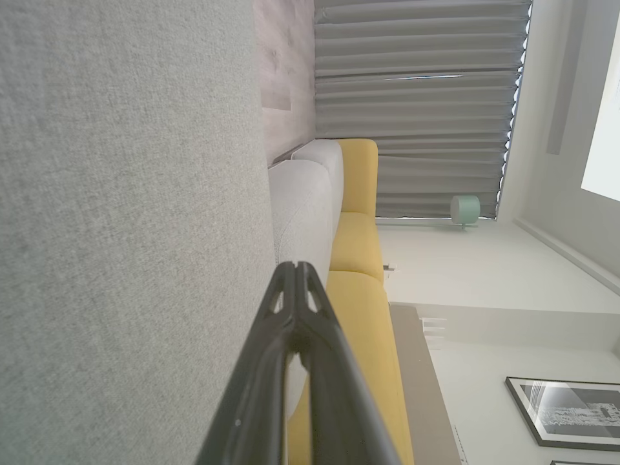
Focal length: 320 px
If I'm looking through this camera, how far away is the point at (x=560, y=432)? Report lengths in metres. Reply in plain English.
Seen from the camera, the point at (x=560, y=432) lies at a depth of 1.418 m.

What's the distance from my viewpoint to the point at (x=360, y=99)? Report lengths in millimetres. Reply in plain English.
The camera is separated from the point at (x=360, y=99) by 3437 mm.

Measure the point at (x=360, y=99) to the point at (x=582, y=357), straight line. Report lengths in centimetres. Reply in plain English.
In the real scene, the point at (x=360, y=99) and the point at (x=582, y=357) are separated by 289.4 cm, point to point.

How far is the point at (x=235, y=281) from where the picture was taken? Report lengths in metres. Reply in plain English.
From where the picture was taken, the point at (x=235, y=281) is about 0.274 m away.

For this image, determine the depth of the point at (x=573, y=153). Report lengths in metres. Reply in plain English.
The point at (x=573, y=153) sits 2.803 m from the camera.

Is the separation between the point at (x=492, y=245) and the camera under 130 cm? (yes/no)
No

